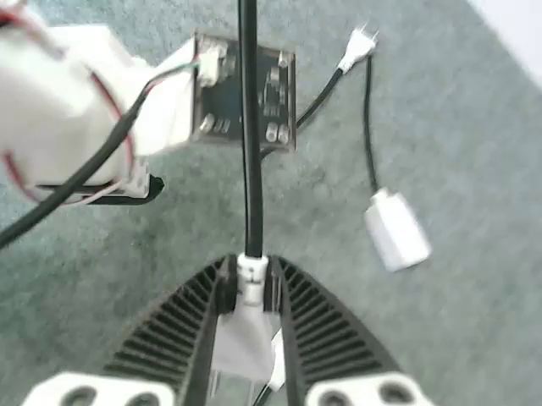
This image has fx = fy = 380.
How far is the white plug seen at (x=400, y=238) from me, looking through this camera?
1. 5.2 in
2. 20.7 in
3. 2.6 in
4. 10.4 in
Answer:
4
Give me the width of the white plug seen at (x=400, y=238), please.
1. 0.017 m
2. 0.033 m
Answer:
2
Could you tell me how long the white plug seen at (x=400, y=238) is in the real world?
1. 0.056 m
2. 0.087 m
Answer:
1
